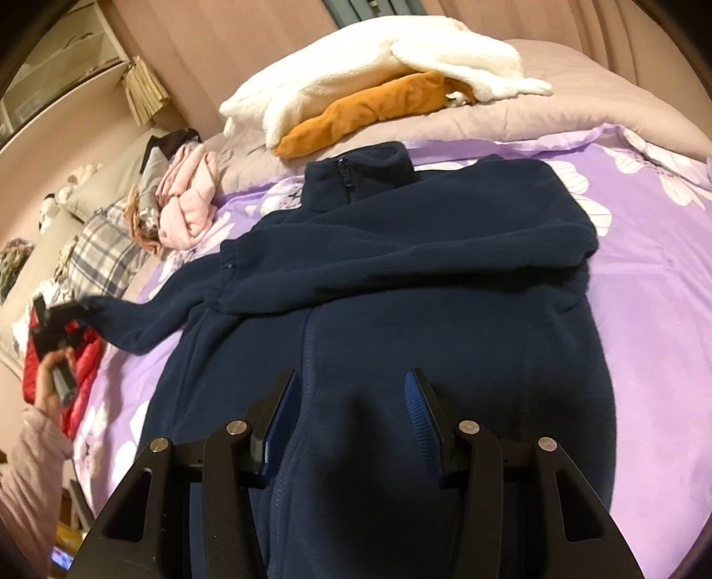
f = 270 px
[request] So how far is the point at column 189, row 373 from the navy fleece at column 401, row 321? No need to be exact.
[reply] 216 millimetres
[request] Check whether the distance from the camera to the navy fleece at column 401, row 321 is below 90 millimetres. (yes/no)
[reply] no
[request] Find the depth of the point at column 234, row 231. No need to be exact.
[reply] 460 millimetres
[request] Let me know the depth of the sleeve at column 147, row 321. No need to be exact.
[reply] 377 millimetres
